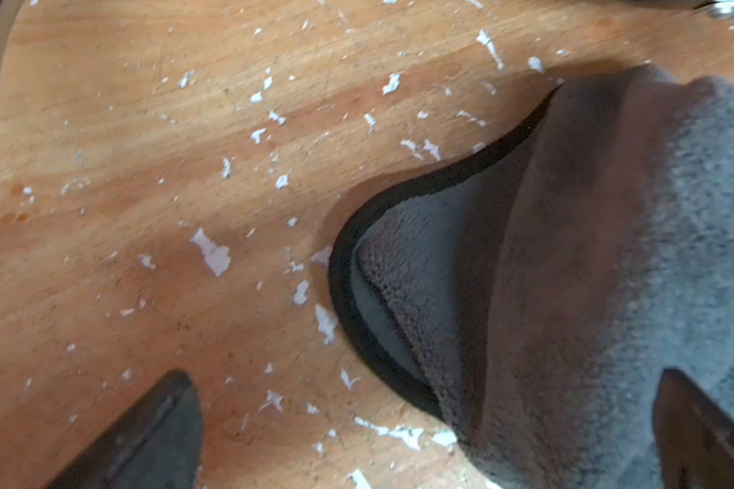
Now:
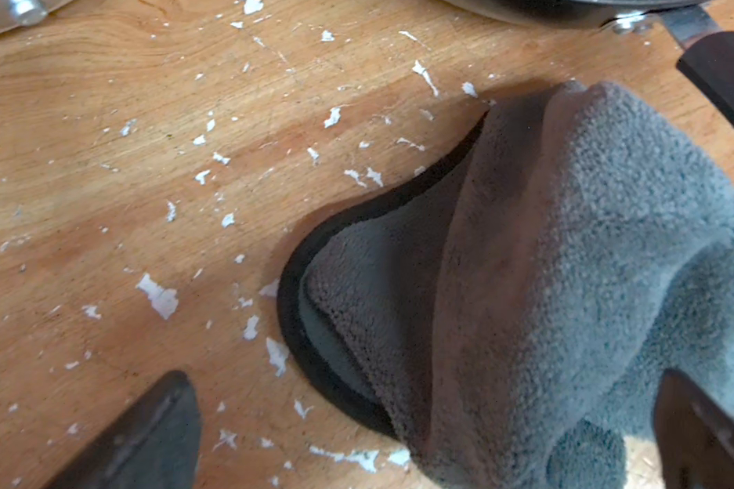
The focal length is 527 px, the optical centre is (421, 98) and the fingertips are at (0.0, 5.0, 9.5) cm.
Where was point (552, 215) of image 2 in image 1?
[642, 221]
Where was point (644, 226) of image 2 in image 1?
out of view
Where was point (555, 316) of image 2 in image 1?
[639, 334]
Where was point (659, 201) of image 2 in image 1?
out of view
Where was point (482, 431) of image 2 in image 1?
[544, 438]
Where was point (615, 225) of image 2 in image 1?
[718, 242]
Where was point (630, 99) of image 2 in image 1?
out of view
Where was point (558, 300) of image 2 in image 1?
[644, 317]
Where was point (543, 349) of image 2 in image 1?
[623, 367]
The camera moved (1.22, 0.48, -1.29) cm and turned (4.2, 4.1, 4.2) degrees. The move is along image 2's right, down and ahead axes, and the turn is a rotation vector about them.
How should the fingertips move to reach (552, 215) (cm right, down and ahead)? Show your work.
Same point in image 1: (642, 221)
Lens distortion: small
Without the rotation = (642, 221) rotated by (-4.2, -4.1, -4.2) degrees = (612, 243)
Parallax in x = 612 − 552 = 60 px
Pixels from centre = 612 − 421 = 191 px
Depth = (focal length × move right − pixels from centre × move ahead) / parallax = (527 × 1.22 − 191 × (-1.29)) / 60 = (642.94 − (-246.39)) / 60 = 889.33 / 60 = 14.8 cm
Right of the camera ≈ 3.7 cm
Down from the camera ≈ 3.1 cm
From the fingertips = (right, down, depth) − fingertips = (3.7, 3.1, 14.8) − (0.0, 5.0, 9.5) = (3.7, -1.9, 5.3) cm
Between the fingers? no
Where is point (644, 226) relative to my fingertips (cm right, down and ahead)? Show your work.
Same point in image 1: out of view, so can't triangulate
Estimated depth ≈ 13.9 cm
Right of the camera ≈ 5.9 cm
Down from the camera ≈ 3.2 cm
From the fingertips = (right, down, depth) − fingertips = (5.9, 3.2, 13.9) − (0.0, 5.0, 9.5) = (5.9, -1.8, 4.4) cm
Between the fingers? no
